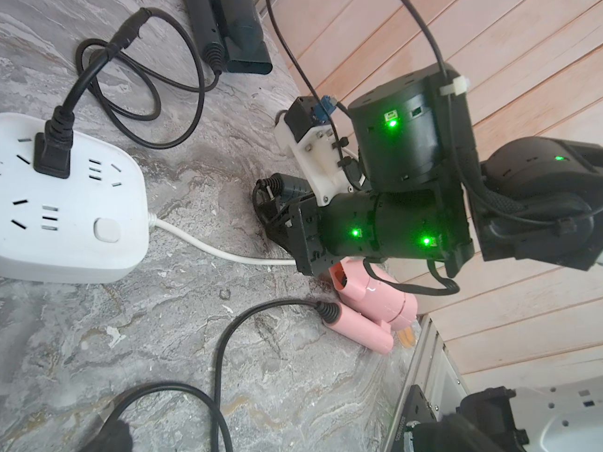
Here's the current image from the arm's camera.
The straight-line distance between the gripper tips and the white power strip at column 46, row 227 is 0.177 m.
